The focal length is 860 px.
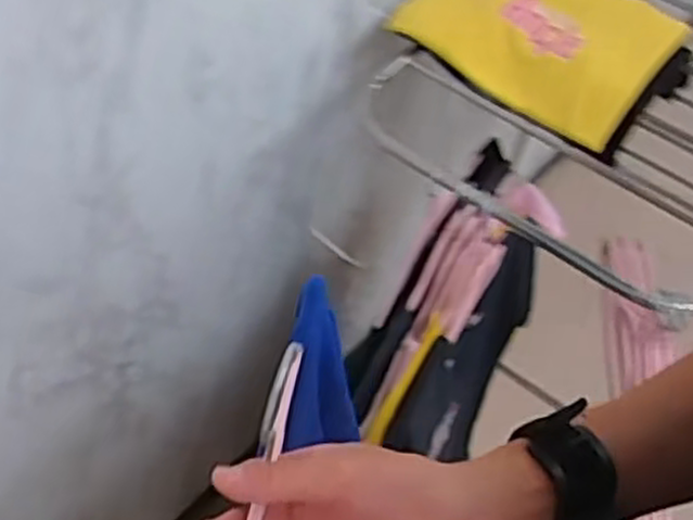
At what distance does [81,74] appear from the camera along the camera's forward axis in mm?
764

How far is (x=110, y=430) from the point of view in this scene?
3.830 feet

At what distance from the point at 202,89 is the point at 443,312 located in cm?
34.3

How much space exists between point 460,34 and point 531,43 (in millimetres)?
85

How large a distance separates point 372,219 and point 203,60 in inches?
23.58

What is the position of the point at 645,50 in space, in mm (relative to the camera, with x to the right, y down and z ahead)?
(354, -247, 996)

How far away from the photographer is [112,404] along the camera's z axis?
1.102m

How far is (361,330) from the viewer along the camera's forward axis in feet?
5.234

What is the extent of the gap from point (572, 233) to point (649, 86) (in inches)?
11.43

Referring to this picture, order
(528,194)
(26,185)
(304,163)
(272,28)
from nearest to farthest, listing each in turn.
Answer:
1. (26,185)
2. (272,28)
3. (528,194)
4. (304,163)

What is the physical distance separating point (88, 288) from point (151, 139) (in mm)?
185

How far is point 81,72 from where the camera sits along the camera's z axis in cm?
76.2

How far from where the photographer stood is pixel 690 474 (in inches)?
17.23

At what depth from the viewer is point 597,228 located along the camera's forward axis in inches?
47.92

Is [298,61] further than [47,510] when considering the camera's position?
No

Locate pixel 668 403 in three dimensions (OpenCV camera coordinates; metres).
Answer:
(0.167, 0.074, 0.440)

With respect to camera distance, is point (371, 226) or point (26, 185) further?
point (371, 226)

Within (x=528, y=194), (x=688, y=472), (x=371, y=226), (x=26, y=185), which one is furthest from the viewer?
(x=371, y=226)

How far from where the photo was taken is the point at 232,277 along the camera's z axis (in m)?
1.176

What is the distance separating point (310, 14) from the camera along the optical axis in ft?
3.194

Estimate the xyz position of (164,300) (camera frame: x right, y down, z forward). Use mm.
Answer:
(-226, 50, 1083)

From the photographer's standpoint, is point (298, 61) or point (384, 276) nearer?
point (298, 61)

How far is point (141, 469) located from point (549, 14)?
0.867 meters
